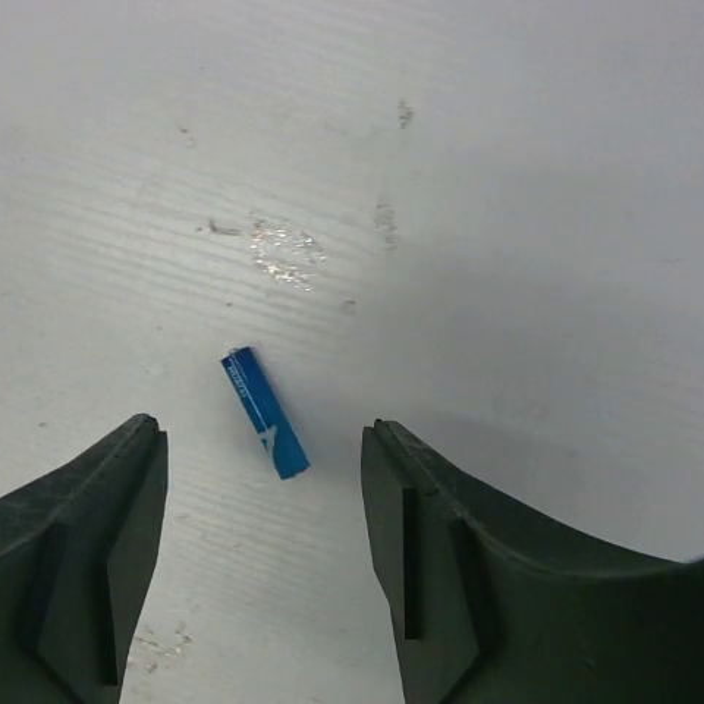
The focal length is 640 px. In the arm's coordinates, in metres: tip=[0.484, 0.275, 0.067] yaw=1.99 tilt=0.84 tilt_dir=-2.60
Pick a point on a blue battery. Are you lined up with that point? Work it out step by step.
Blue battery: pixel (266, 412)
Where the gripper would land, going straight down: (289, 402)
Gap right in the picture: about -0.007 m
Gap up in the picture: about -0.003 m
Picture right, in the arm's axes = (cos(yaw), sin(yaw)) = (cos(1.99), sin(1.99)) = (-0.407, 0.913)
Picture up, in the arm's axes = (-sin(yaw), cos(yaw)) = (-0.913, -0.407)
Move = gap right * picture right + gap up * picture up = -0.007 * (-0.407, 0.913) + (-0.003) * (-0.913, -0.407) = (0.006, -0.005) m
Goal = tip + move = (0.484, 0.275) + (0.006, -0.005) = (0.490, 0.270) m
Length of the move = sqrt(0.006^2 + (-0.005)^2) = 0.008 m
Lined up (within 0.02 m)? 0.008 < 0.02, so yes
